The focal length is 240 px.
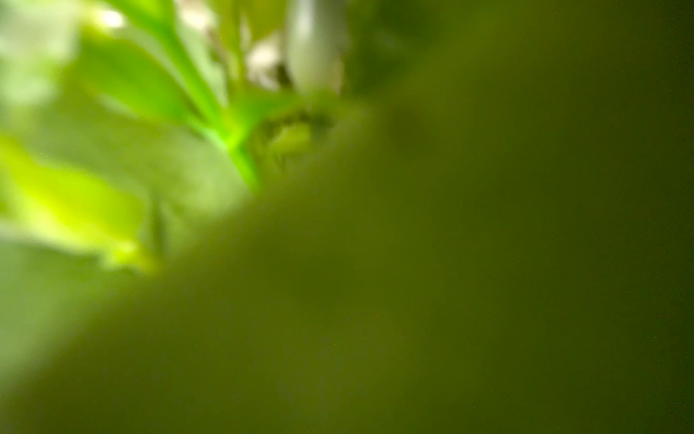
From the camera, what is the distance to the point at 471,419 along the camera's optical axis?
50 millimetres

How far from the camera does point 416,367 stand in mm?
49

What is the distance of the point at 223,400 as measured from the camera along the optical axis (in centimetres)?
6.5

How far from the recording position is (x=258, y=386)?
0.223ft

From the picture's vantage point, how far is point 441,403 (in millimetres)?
49

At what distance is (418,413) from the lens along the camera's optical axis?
5.0 cm

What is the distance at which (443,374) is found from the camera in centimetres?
4.7

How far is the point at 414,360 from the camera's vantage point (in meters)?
0.049

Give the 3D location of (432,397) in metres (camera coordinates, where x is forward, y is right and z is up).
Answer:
(0.048, 0.019, -0.034)

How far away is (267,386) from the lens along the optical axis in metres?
0.064
